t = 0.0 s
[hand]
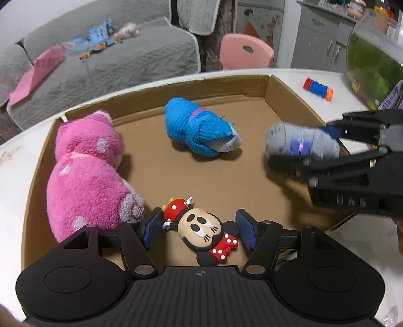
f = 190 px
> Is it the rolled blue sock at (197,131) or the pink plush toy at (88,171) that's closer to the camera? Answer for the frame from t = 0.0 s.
pink plush toy
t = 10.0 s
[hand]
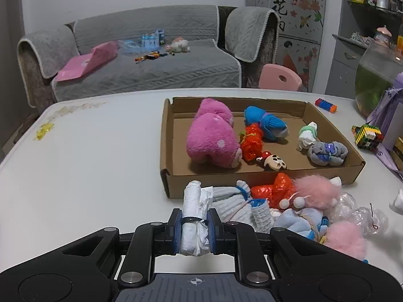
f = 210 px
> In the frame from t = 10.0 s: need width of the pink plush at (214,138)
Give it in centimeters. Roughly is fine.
7
